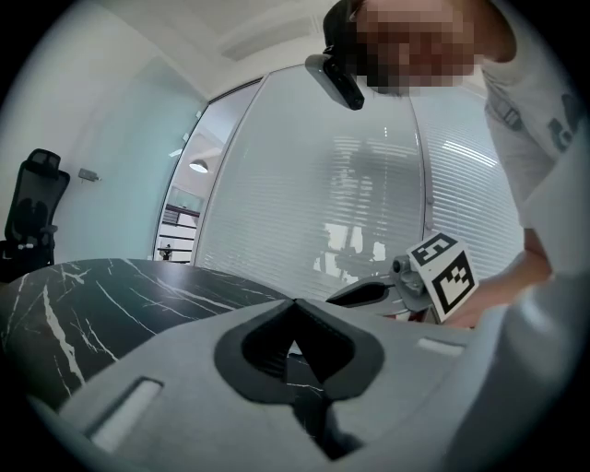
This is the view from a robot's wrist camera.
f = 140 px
Estimate depth: point (368, 174). Round it.
~51 centimetres
What's the distance to point (372, 250) from the camera position? Round it.
~47 centimetres
Estimate how far from the lens point (252, 140) is. Round it.
~75 centimetres
what depth is point (268, 171) at
Round it.
~67 centimetres
Distance of point (294, 194) from the lens? Round it.
~61 centimetres
